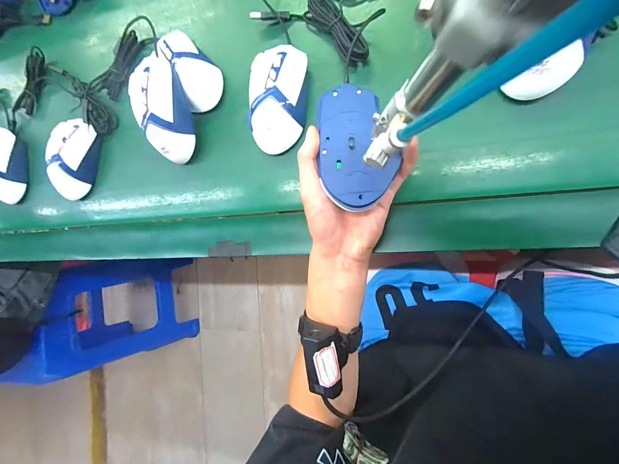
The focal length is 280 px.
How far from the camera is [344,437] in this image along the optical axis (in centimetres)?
29.1

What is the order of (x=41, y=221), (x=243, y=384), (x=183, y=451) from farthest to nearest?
1. (x=183, y=451)
2. (x=243, y=384)
3. (x=41, y=221)

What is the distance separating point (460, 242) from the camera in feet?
0.942

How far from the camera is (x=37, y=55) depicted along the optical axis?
48.3 cm

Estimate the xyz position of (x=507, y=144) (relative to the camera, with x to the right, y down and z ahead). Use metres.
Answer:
(0.198, -0.087, 0.283)

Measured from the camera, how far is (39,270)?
76.3 cm

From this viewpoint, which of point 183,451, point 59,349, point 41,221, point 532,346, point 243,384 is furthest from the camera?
point 183,451

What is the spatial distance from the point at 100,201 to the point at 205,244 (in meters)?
0.214

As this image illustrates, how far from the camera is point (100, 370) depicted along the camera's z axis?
1526mm

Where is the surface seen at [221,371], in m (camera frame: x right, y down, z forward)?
(-0.416, 0.661, 1.344)

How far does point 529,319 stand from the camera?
1.361ft

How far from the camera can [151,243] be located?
0.412 metres

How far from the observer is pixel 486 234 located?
0.899 ft

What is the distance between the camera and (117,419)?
159.5 cm

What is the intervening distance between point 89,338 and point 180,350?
1.517ft

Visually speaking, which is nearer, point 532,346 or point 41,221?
point 532,346

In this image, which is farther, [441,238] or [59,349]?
[59,349]

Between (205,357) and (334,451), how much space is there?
1.267 m

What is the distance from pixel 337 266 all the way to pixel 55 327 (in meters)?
1.016

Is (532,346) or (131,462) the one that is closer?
(532,346)

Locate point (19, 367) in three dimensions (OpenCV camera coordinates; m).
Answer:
(-0.893, 0.416, 0.873)

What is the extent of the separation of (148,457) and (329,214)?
2025 mm

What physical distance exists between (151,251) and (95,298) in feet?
4.328
